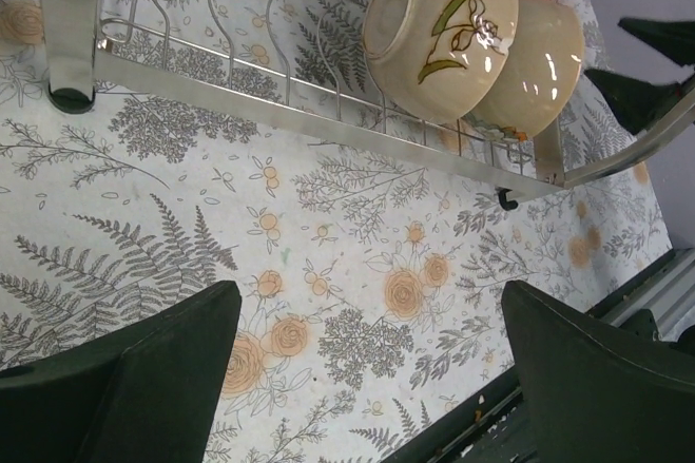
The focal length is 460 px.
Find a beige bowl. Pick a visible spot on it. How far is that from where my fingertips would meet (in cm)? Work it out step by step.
Where the fingertips would meet: pixel (372, 284), depth ~ 14.9 cm
Beige bowl: pixel (441, 16), depth ~ 27.2 cm
Forward = object depth - fingertip depth = 27.2 - 14.9 = 12.3 cm
Right of the fingertips ~ 3.9 cm
Down from the fingertips ~ -14.6 cm
Total distance = sqrt(forward**2 + right**2 + down**2) = sqrt(12.3**2 + 3.9**2 + (-14.6)**2) = 19.5 cm
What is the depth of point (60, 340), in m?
0.245
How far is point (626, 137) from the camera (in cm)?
64.2
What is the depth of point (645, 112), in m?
0.447
